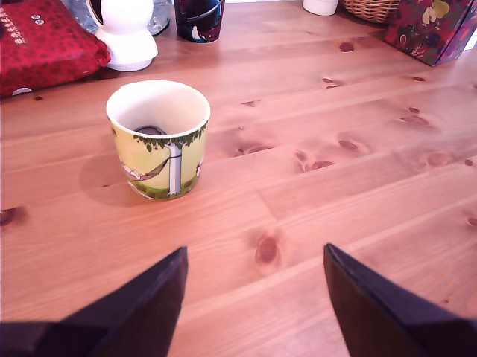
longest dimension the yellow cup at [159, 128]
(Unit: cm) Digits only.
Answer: 10.8
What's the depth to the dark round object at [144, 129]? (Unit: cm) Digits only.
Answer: 31.7
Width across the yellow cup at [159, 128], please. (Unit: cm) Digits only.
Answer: 7.2
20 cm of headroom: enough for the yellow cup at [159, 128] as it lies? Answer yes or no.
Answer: Yes.
